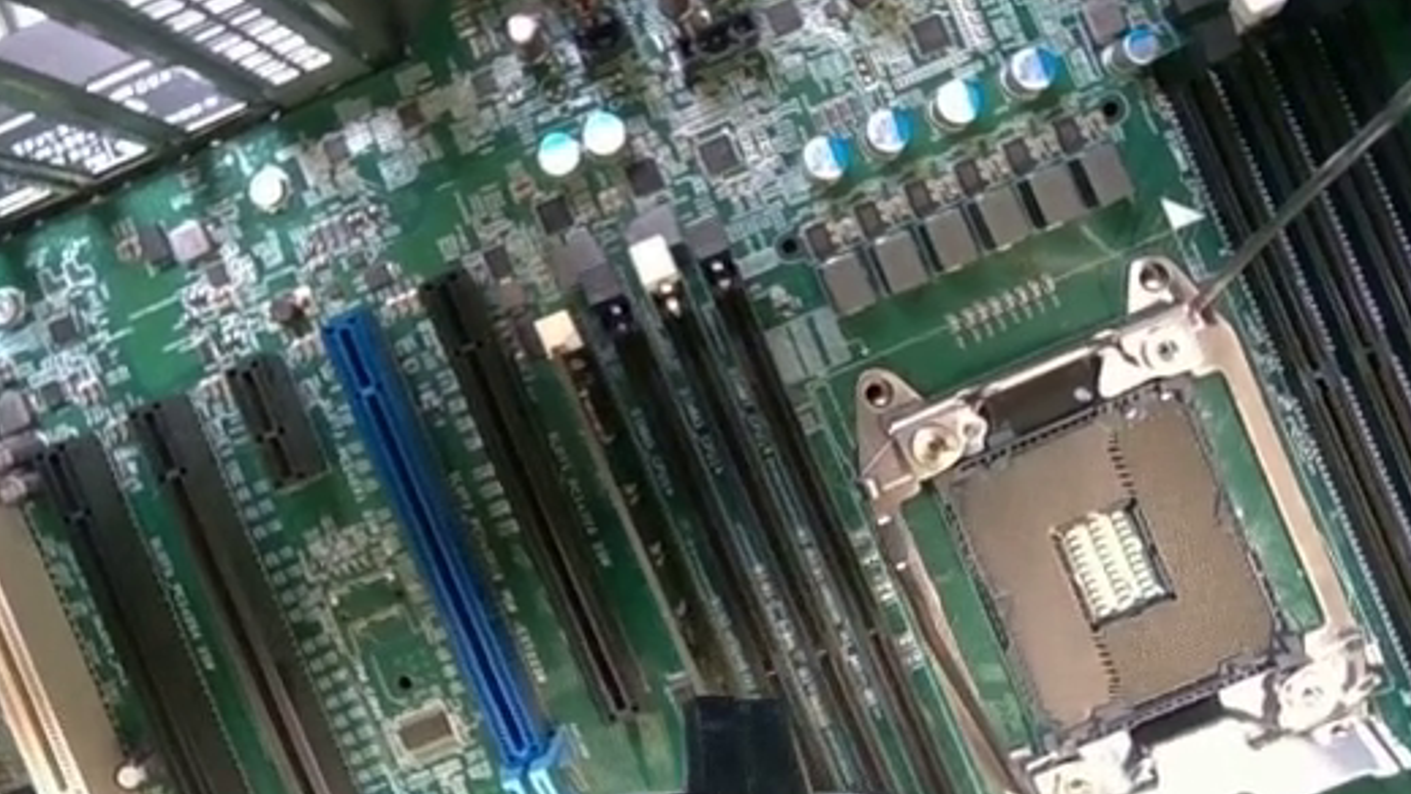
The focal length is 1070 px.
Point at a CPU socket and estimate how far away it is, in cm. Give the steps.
Pixel: (1102, 572)
Opposite edges: (931, 656), (1306, 497)
Apparent size = √((1306 - 931)² + (656 - 497)²) = 407 px
Actual size ≈ 7.8 cm
Distance = focal length × actual size / apparent size = 1070 × 7.8 / 407 = 20.5 cm
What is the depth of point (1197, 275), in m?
0.204
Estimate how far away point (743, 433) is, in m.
0.206
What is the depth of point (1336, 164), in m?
0.152
